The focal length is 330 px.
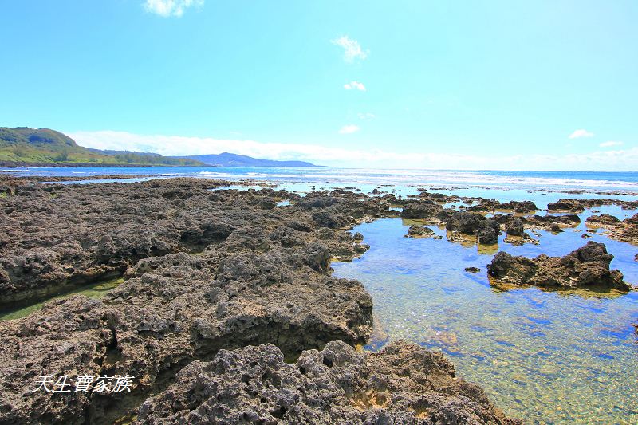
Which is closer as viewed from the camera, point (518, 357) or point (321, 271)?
point (518, 357)

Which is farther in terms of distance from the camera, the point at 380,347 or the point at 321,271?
the point at 321,271

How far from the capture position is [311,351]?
6.09 m

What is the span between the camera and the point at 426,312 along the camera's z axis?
33.2 ft

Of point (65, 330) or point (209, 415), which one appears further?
point (65, 330)

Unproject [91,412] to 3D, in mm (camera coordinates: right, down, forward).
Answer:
(-3804, 3344, 5477)

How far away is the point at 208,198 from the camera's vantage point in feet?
96.6

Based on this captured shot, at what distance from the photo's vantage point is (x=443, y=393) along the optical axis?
542 centimetres

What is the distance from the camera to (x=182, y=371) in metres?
5.32

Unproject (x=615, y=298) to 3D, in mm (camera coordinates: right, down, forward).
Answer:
(10350, 3009, 11453)

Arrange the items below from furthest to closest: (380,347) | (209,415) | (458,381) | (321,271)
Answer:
(321,271)
(380,347)
(458,381)
(209,415)

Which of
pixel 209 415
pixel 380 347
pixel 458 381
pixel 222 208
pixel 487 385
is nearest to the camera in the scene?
pixel 209 415

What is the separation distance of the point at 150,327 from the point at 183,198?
23580 millimetres

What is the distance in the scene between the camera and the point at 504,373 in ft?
24.0

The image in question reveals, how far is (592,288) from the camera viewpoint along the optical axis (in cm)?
1238

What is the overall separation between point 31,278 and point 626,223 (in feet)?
117

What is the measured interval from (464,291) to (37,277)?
14125mm

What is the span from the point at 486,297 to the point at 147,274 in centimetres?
1098

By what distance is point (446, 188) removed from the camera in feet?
205

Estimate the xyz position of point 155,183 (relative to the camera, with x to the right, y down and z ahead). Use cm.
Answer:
(-2376, -416, 4753)

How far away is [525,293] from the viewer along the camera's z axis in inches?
471

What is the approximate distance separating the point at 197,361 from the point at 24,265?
8199mm

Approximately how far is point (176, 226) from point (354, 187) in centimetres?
4587
